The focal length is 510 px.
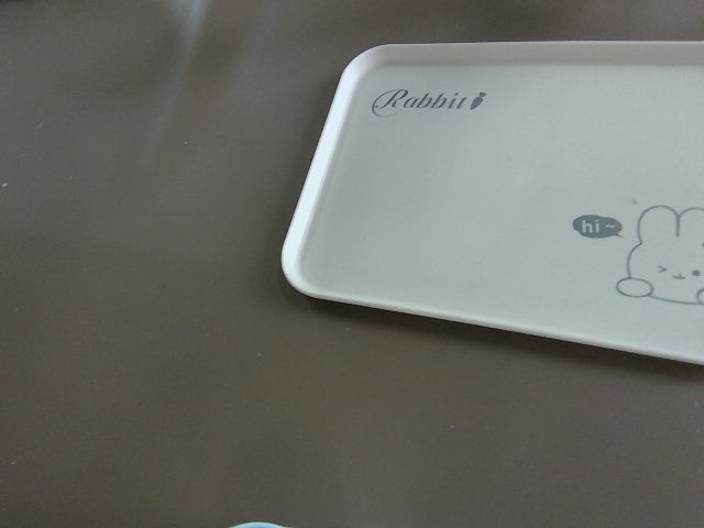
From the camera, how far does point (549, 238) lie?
327 mm

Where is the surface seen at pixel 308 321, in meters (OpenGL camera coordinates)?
(-0.031, -0.041, -0.351)

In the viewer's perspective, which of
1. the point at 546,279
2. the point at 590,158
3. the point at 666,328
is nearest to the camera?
the point at 666,328

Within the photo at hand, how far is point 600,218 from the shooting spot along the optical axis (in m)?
0.323

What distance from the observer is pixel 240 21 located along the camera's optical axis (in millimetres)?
503

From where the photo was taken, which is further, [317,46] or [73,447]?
[317,46]

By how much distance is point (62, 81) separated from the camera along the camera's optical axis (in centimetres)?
54.4

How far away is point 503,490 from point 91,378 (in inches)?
11.72

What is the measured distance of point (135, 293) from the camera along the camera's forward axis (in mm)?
401

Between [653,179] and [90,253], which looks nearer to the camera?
[653,179]

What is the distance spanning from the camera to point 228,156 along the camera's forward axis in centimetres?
43.4

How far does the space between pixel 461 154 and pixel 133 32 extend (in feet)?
1.305

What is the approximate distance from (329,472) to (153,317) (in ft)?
0.594

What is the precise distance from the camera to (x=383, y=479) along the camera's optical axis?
297mm

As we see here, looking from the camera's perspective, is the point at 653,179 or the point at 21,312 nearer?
the point at 653,179

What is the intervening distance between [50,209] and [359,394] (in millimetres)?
345

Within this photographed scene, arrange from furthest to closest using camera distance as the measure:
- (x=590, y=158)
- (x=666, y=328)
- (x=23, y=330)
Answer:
1. (x=23, y=330)
2. (x=590, y=158)
3. (x=666, y=328)

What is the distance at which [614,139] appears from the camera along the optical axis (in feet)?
1.124

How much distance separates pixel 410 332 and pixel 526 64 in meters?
0.226

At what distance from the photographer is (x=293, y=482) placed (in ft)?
1.016

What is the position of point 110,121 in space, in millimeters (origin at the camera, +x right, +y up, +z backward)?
(-236, 137, -495)

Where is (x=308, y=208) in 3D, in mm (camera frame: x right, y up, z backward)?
(-34, 41, -382)

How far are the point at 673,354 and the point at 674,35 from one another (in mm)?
238
